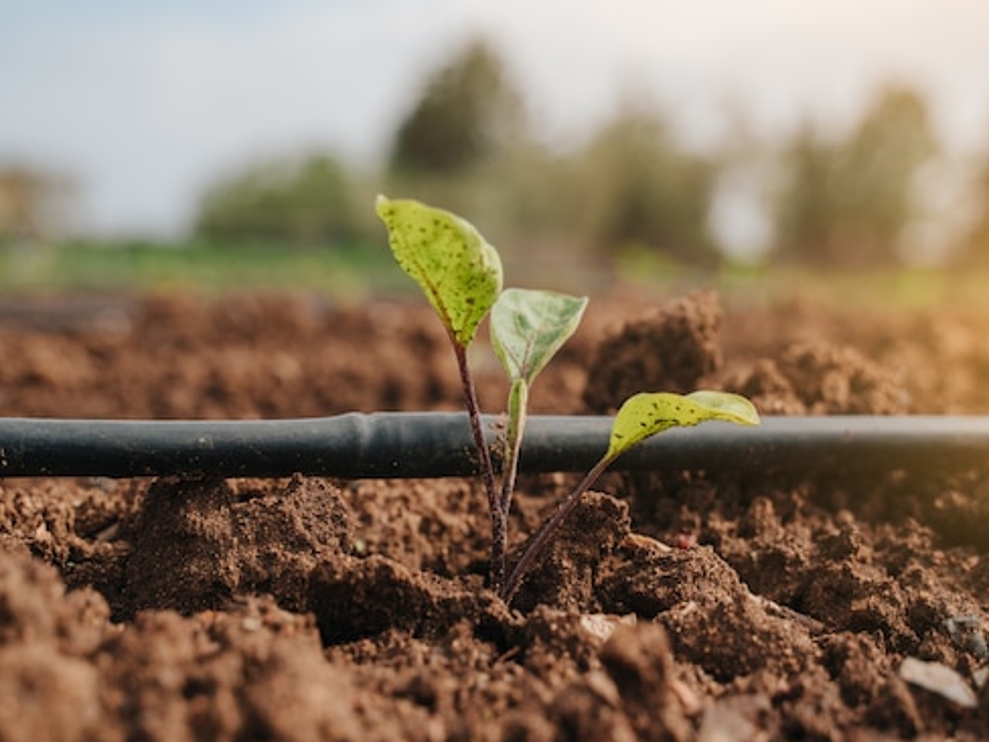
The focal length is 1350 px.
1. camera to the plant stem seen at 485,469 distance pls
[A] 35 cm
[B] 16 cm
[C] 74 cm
A
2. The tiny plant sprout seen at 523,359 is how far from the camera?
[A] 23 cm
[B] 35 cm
B
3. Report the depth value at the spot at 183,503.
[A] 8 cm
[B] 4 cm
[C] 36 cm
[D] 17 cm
C
